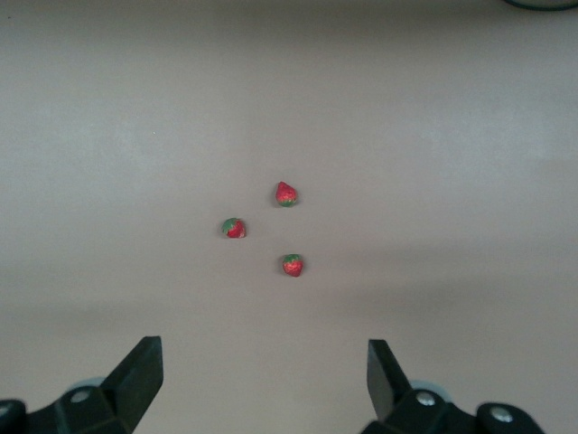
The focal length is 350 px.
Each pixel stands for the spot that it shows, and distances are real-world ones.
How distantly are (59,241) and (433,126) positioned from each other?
62.7 centimetres

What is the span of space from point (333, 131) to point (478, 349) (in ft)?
1.473

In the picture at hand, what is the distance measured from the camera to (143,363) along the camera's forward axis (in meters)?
0.130

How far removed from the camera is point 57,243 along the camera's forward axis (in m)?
0.552

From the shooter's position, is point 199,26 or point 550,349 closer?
point 199,26

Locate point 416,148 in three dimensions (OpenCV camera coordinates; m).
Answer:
(0.202, -0.112, 0.561)

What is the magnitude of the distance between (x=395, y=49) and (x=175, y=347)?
59.7 centimetres

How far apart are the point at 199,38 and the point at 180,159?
0.186m

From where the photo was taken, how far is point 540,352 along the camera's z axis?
0.607 metres

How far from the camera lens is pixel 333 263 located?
0.575m

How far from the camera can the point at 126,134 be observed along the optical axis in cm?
53.9

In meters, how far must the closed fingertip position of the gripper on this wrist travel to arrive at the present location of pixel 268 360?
0.461

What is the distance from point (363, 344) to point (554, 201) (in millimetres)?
400

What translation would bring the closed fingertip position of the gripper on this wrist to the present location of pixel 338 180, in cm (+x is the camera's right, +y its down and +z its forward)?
(8.6, -12.1, 39.7)

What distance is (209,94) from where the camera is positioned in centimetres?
53.8

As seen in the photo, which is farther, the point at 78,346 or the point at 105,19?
the point at 78,346

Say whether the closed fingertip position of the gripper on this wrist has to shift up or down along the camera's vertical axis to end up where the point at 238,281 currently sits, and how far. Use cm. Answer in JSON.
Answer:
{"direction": "down", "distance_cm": 4.3}

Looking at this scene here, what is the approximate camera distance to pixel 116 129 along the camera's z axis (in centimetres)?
53.7

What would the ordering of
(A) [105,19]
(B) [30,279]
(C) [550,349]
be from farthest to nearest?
(C) [550,349]
(B) [30,279]
(A) [105,19]

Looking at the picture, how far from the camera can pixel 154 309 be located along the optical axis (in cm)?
57.0

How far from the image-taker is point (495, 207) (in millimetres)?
577

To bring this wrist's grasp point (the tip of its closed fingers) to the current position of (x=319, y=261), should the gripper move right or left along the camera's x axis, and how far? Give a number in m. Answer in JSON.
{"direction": "right", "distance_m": 0.057}

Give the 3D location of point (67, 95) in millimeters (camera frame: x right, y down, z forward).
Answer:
(-342, -188, 529)

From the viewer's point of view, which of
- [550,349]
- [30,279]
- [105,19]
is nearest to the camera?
[105,19]

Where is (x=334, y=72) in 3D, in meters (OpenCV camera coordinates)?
(0.067, -0.227, 0.543)

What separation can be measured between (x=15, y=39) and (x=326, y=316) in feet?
2.103
